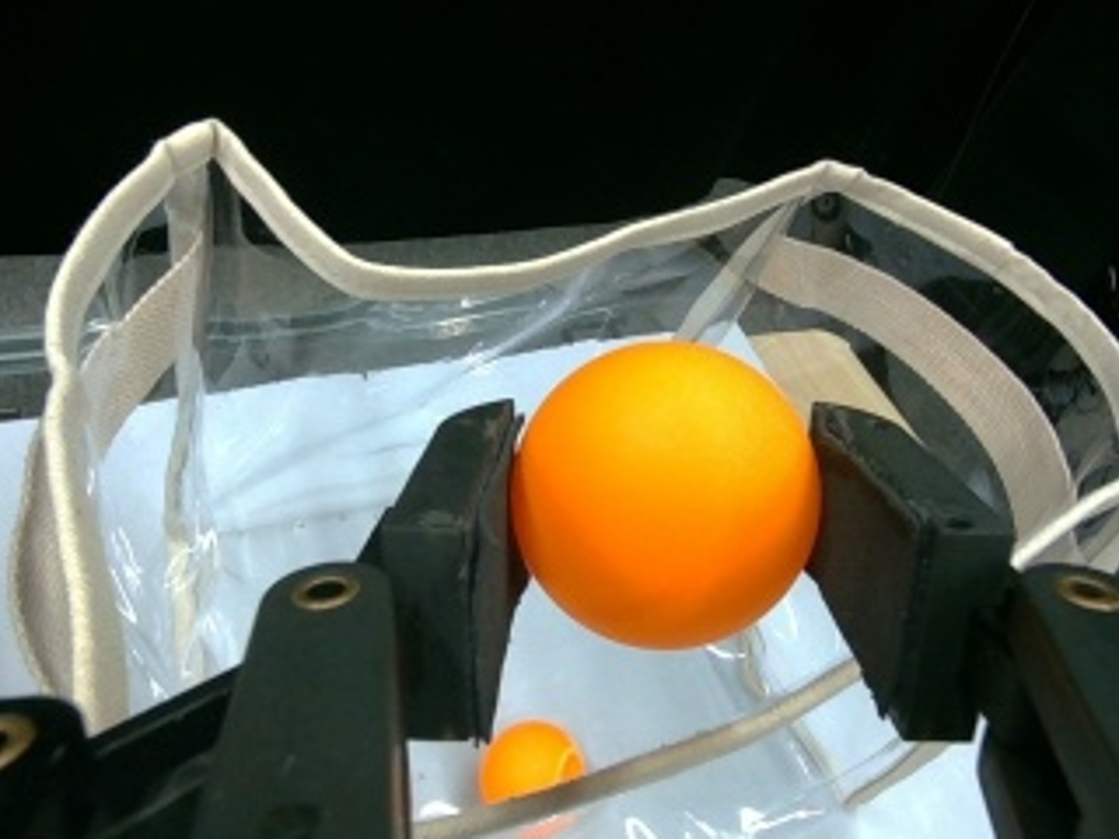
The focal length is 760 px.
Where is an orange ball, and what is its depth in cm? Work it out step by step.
Location: (533, 760)
Edges: (482, 773), (574, 742)
Size in pixels = √((574 - 482)² + (773 - 742)²) = 97 px
Physical size ≈ 3.6 cm
Depth = focal length · physical size / size in pixels = 760 · 3.6 / 97 = 28.2 cm
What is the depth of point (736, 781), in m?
0.323
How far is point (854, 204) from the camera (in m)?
0.266
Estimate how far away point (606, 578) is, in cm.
8.5
